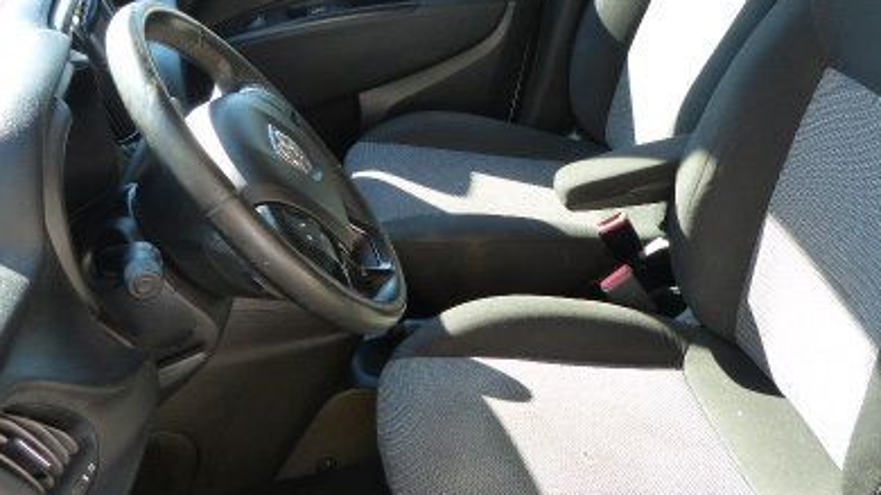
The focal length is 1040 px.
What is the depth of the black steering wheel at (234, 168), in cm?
98.3
